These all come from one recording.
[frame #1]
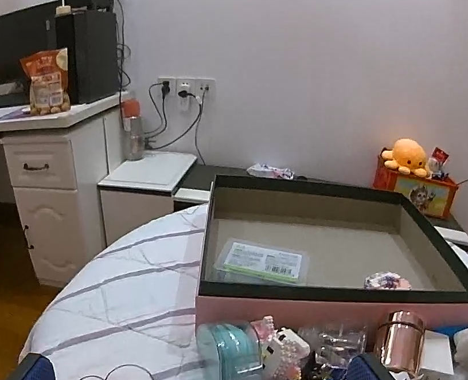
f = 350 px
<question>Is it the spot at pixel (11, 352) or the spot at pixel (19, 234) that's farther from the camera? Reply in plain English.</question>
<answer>When the spot at pixel (11, 352) and the spot at pixel (19, 234) are compared by camera distance, the farther is the spot at pixel (19, 234).</answer>
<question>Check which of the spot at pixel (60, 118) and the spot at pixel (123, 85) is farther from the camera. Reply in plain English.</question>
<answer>Of the spot at pixel (60, 118) and the spot at pixel (123, 85), the camera is farther from the spot at pixel (123, 85).</answer>
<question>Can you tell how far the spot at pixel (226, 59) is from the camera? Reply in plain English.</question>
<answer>In camera coordinates, the spot at pixel (226, 59) has a depth of 142.9 centimeters.</answer>
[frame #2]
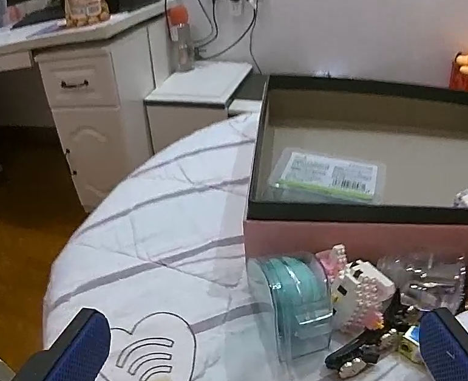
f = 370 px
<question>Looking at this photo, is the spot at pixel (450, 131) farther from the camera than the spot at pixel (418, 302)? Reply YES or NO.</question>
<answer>YES.</answer>
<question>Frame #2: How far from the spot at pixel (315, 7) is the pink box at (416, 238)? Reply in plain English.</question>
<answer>distance from the pink box at (416, 238) to the spot at pixel (315, 7) is roughly 130.2 centimeters</answer>
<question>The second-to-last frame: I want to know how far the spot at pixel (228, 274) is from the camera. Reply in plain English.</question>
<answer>The camera is separated from the spot at pixel (228, 274) by 31.6 centimeters.</answer>
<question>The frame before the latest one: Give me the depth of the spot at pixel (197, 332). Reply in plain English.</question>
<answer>Seen from the camera, the spot at pixel (197, 332) lies at a depth of 27.2 centimeters.</answer>
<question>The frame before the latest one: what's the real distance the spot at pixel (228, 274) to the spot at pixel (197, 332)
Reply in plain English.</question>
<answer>The direct distance between the spot at pixel (228, 274) and the spot at pixel (197, 332) works out to 6.5 centimeters.</answer>
